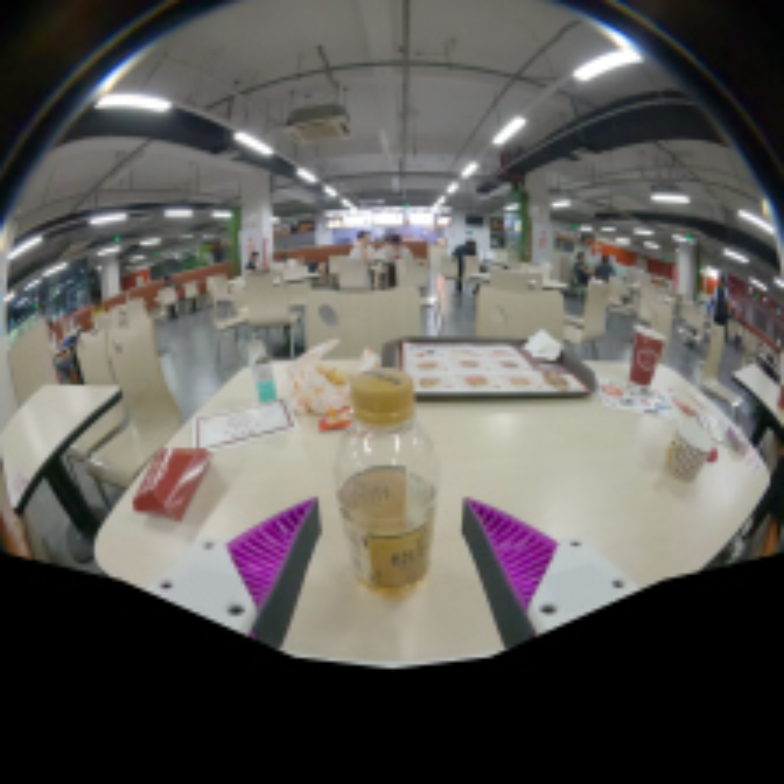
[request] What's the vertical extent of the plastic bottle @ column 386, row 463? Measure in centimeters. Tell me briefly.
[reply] The plastic bottle @ column 386, row 463 stands 18.0 cm high.
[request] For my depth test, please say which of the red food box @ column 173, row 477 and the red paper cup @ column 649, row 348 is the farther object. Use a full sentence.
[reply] Of the red food box @ column 173, row 477 and the red paper cup @ column 649, row 348, the one sitting further away is the red paper cup.
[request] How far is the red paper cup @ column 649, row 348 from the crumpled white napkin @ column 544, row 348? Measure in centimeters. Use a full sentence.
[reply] Measured point to point, the red paper cup @ column 649, row 348 and the crumpled white napkin @ column 544, row 348 are 26.8 cm apart.
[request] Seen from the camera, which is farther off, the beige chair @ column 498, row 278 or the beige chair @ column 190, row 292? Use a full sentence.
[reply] Looking at the beige chair @ column 498, row 278 and the beige chair @ column 190, row 292, the one further back is the beige chair @ column 190, row 292.
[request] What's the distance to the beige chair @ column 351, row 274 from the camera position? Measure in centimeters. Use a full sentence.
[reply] In this image, the depth of the beige chair @ column 351, row 274 is roughly 367.0 cm.
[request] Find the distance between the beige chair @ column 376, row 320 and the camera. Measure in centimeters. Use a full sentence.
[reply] Measured from the camera, the beige chair @ column 376, row 320 is 88.1 cm away.
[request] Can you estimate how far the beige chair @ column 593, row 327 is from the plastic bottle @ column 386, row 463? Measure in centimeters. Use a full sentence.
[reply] As the crow flies, the plastic bottle @ column 386, row 463 to the beige chair @ column 593, row 327 is 215.9 cm.
